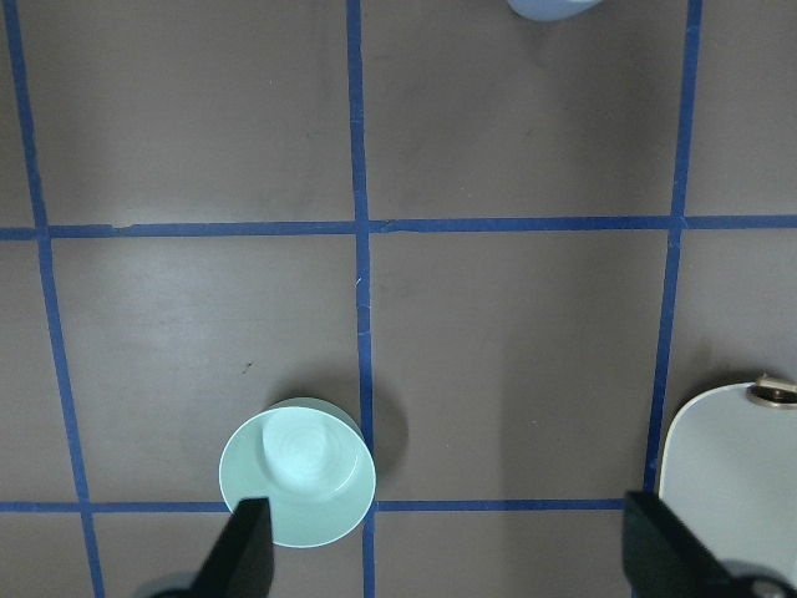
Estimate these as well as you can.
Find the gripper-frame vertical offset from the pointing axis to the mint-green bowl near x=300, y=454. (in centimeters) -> 10.7 down
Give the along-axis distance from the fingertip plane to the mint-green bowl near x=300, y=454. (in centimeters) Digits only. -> 32.1
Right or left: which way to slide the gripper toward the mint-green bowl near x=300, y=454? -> left
